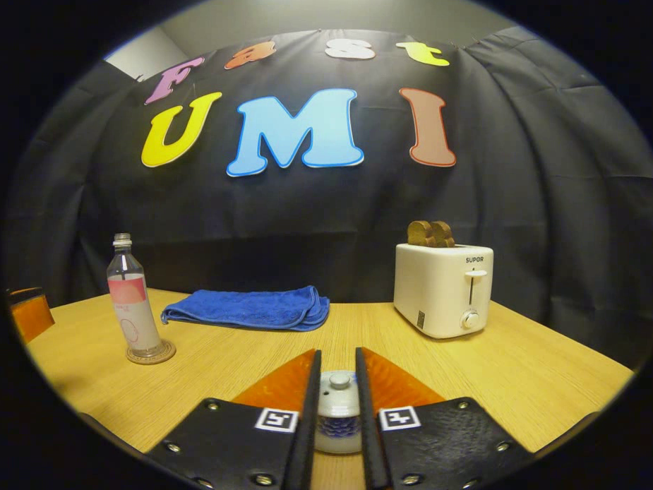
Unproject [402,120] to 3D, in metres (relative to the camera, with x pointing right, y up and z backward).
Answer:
(0.199, 0.383, -0.497)

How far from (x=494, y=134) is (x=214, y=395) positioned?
897mm

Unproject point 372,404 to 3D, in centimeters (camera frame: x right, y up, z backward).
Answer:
(1.8, -7.3, -6.8)

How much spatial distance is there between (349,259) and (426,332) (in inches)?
10.35

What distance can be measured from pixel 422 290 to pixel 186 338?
416 mm

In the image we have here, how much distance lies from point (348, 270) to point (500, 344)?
1.220ft

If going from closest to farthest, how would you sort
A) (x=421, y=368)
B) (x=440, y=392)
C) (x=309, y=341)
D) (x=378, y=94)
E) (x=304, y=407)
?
(x=304, y=407), (x=440, y=392), (x=421, y=368), (x=309, y=341), (x=378, y=94)

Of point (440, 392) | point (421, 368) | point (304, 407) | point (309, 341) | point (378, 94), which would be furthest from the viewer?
point (378, 94)

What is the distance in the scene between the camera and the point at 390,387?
82 millimetres

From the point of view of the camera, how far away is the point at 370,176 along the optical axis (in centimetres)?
50.6

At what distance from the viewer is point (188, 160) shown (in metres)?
0.520

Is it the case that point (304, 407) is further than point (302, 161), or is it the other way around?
point (302, 161)

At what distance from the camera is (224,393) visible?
7.24 inches

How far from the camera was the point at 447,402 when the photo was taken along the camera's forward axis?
0.056 metres

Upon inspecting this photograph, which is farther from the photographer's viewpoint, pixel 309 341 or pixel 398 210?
pixel 398 210

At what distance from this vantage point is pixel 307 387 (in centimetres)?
8.7

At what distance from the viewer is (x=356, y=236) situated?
1.691 feet

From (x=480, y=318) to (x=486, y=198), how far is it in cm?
40.5

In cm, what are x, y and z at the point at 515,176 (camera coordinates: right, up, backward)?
(51.5, 22.2, -43.1)

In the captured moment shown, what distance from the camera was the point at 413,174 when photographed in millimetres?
505

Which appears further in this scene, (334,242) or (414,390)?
(334,242)

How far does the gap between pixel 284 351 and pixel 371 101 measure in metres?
0.690

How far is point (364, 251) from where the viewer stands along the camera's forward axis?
517 millimetres
